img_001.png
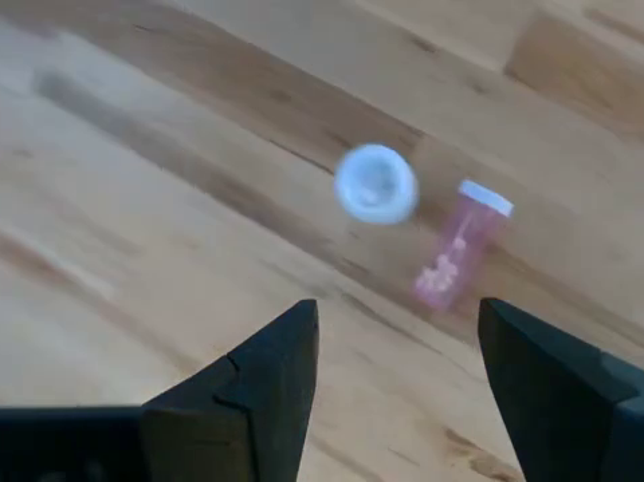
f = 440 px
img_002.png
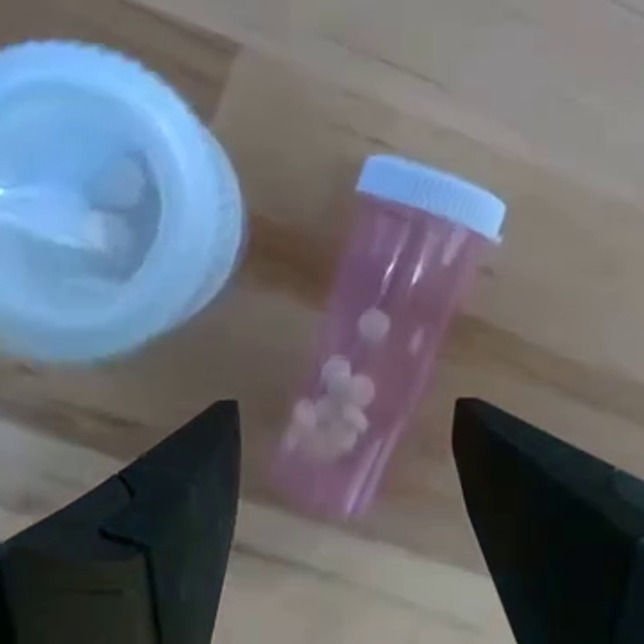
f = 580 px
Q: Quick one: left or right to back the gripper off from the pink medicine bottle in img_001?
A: left
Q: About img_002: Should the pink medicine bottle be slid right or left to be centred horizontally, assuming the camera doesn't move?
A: left
